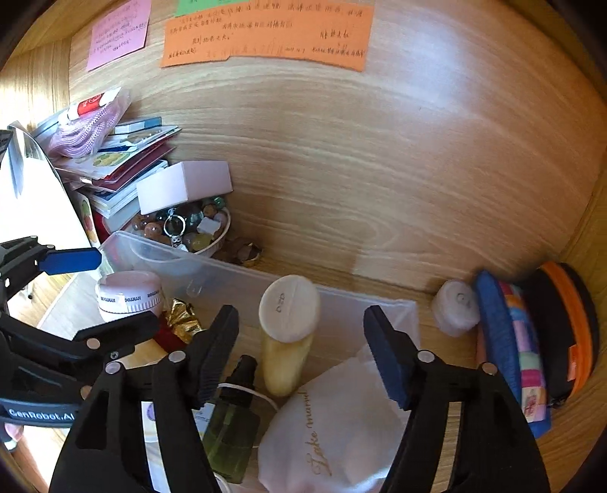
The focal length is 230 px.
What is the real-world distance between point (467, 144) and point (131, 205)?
1.054ft

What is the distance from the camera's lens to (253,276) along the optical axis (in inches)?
5.97

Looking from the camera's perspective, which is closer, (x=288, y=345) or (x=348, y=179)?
(x=288, y=345)

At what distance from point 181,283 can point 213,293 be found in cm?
3.6

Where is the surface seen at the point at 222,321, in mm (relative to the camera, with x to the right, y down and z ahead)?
(-34, 31, 95)

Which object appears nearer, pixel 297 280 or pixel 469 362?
pixel 297 280

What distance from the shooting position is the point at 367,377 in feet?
0.415

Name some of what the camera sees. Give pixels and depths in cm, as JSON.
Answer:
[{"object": "green spray bottle", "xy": [233, 421], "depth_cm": 10.6}, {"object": "white cap", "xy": [286, 334], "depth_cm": 8.9}, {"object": "bin", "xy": [341, 303], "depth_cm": 15.1}, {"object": "white drawstring bag", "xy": [341, 424], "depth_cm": 9.2}, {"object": "small white jar", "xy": [453, 309], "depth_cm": 20.7}]

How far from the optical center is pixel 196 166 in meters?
0.175

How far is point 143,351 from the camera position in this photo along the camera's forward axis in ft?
0.383

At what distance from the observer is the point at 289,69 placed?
151 millimetres

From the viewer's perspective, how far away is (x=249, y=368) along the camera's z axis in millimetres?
147

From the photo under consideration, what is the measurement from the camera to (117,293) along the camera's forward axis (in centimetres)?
12.8

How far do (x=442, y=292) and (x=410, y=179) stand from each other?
132 millimetres

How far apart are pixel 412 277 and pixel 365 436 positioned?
0.207 meters

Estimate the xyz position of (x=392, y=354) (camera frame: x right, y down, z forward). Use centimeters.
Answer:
(3.5, 4.0, 7.8)

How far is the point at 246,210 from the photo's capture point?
0.249m

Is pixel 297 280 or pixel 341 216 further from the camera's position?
pixel 341 216
